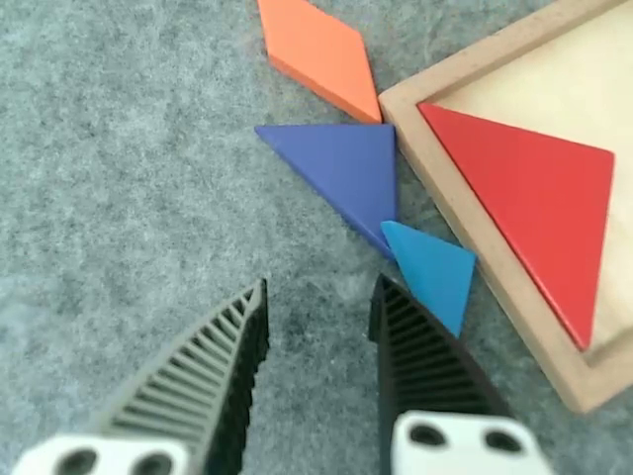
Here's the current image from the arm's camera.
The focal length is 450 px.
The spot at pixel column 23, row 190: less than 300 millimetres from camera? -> Yes
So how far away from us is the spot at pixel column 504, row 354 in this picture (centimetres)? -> Roughly 14.3 centimetres.
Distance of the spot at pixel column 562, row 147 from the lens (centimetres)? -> Roughly 14.6 centimetres.
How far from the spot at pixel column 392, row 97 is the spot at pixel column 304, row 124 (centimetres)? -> My estimate is 3.2 centimetres.
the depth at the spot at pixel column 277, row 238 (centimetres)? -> 15.1 centimetres.
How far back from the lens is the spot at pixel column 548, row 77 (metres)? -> About 0.161 metres.
